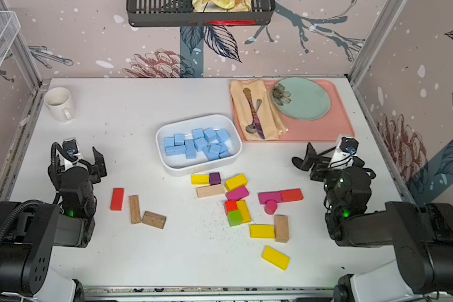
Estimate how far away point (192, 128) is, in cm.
104.8
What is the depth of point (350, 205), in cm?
70.6
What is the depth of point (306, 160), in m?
0.84
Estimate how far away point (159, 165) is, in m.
0.94
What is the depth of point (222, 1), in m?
0.88
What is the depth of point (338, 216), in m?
0.73
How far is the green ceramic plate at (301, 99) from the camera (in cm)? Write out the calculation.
Edges: (272, 99), (330, 99)
Real size ≈ 20.2 cm
Size in pixels = 330 − 272 = 58 px
Focal length ≈ 330 px
Distance = focal length × real size ÷ size in pixels = 330 × 20.2 ÷ 58 = 114.9 cm
